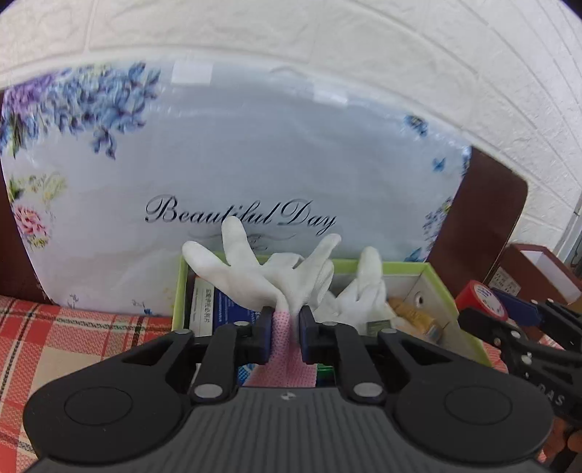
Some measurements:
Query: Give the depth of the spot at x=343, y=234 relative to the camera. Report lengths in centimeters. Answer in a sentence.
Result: The range from the camera to the spot at x=343, y=234 is 26.6 cm.
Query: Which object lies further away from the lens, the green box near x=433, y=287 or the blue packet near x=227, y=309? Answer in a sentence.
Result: For the green box near x=433, y=287 versus the blue packet near x=227, y=309, the deeper object is the green box.
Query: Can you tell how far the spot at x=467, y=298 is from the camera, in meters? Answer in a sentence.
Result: Measured from the camera, the spot at x=467, y=298 is 0.164 m away.
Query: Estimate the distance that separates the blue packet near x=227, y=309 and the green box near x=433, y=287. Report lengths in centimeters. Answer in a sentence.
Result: The vector from the blue packet near x=227, y=309 to the green box near x=433, y=287 has a length of 23.0 cm.
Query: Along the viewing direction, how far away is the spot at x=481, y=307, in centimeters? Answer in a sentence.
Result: From the viewpoint of this photo, the spot at x=481, y=307 is 15.3 cm away.
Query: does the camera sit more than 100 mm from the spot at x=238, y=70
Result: yes
